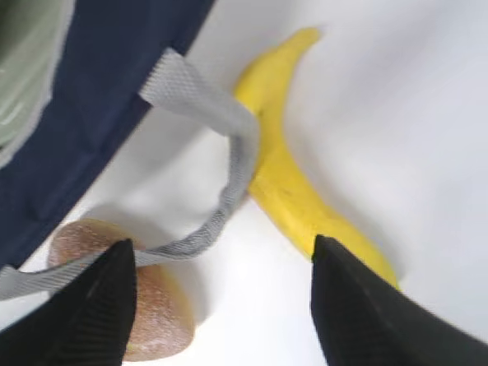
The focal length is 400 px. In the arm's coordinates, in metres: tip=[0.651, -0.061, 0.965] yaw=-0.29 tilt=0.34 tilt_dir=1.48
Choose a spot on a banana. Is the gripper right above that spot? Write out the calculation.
Banana: pixel (280, 188)
Where the gripper would land: (235, 195)
Offset right in the picture ~ 0.030 m
Offset up in the picture ~ 0.008 m
Picture right, in the arm's axes = (cos(yaw), sin(yaw)) = (cos(-0.29), sin(-0.29)) = (0.958, -0.286)
Picture up, in the arm's axes = (-sin(yaw), cos(yaw)) = (0.286, 0.958)
Move = offset right * picture right + offset up * picture up = 0.030 * (0.958, -0.286) + 0.008 * (0.286, 0.958) = (0.031, -0.001) m
Goal = tip + move = (0.651, -0.061) + (0.031, -0.001) = (0.682, -0.062) m
Distance to move = sqrt(0.031**2 + (-0.001)**2) = 0.031 m
Lined up (within 0.02 m)? 0.031 >= 0.02, so no
